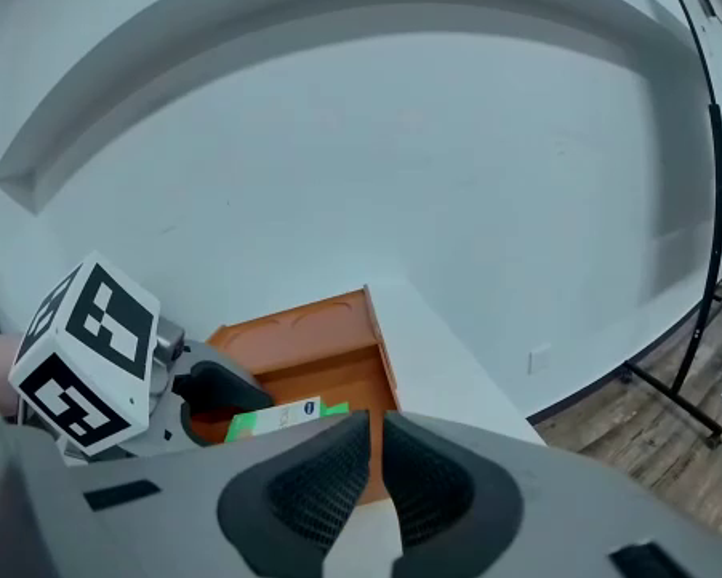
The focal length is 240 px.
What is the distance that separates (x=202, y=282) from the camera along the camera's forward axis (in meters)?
0.573

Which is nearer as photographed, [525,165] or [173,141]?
[173,141]

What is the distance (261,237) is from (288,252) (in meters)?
0.074

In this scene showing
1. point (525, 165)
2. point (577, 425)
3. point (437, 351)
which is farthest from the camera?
point (577, 425)

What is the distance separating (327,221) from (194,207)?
335 mm

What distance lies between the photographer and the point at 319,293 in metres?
0.603

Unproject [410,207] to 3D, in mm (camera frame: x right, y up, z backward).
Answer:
(118, 197, -558)

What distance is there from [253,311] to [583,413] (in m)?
1.534

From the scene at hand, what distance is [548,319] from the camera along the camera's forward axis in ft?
2.293

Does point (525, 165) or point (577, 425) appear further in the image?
point (577, 425)

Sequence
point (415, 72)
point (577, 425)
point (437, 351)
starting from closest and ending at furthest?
point (437, 351)
point (415, 72)
point (577, 425)

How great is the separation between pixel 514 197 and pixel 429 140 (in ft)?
0.924

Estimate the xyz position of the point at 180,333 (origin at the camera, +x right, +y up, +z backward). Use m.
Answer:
(-0.134, -0.033, -0.156)

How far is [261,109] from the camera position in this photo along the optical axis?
0.464 meters

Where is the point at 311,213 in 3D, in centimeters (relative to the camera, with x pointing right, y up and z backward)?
(-11.6, 17.5, -54.6)

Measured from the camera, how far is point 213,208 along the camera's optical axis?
52.3 cm

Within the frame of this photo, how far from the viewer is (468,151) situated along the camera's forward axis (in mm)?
524

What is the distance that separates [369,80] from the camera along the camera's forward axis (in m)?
0.461

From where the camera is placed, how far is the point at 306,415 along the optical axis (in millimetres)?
224

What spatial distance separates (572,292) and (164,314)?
4.280 feet

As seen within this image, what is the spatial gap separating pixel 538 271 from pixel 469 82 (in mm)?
572

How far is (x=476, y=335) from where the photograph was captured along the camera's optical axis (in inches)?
27.01

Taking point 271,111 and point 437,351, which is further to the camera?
point 271,111
